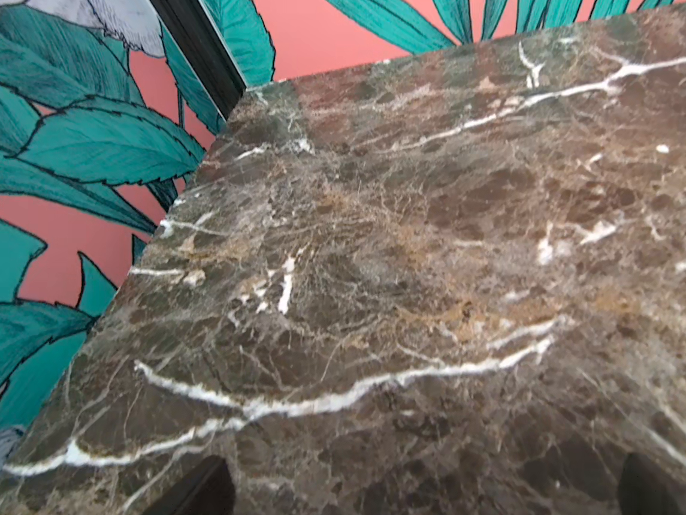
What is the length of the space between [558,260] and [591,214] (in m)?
0.035

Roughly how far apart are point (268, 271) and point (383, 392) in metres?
0.113

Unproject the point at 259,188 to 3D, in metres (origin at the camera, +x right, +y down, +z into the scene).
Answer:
(-0.060, -0.050, 0.326)

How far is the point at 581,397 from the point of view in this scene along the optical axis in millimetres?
150

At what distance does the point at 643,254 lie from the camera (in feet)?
0.566

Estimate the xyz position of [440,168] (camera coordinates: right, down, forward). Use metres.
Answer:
(0.067, -0.057, 0.265)

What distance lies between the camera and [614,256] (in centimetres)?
17.8

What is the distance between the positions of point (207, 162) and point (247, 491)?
268 mm

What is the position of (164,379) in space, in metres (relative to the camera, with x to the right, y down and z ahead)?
(-0.093, 0.061, 0.243)

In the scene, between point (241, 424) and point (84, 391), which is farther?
point (84, 391)

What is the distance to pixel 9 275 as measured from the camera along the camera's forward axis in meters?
0.309

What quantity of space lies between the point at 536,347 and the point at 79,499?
22.0cm

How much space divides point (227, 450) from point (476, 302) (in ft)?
0.435

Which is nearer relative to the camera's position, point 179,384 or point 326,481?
point 326,481

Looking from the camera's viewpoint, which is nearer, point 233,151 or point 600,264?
point 600,264

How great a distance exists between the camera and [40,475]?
9.25 inches

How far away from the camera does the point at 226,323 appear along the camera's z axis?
25.2 cm

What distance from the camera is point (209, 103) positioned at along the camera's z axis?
0.486m

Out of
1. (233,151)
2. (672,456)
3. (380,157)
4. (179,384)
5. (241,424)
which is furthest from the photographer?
(233,151)

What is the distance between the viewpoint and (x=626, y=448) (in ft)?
0.439

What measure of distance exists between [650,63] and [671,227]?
15.0 centimetres

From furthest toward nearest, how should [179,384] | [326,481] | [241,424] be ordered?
1. [179,384]
2. [241,424]
3. [326,481]

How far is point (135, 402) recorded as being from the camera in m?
0.240
